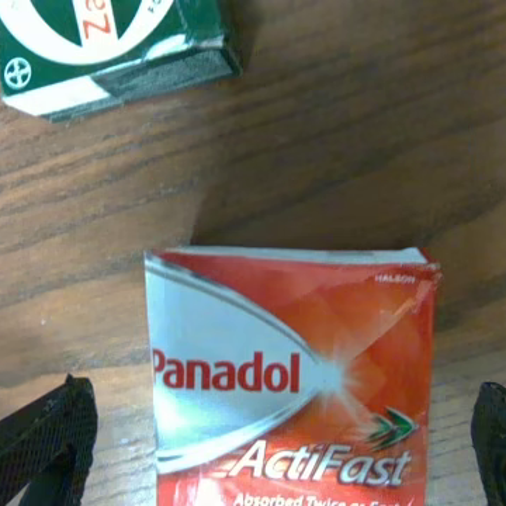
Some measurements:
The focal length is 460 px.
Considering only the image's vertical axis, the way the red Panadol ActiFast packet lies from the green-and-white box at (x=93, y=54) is down.
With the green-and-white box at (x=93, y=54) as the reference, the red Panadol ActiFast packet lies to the right in the picture.
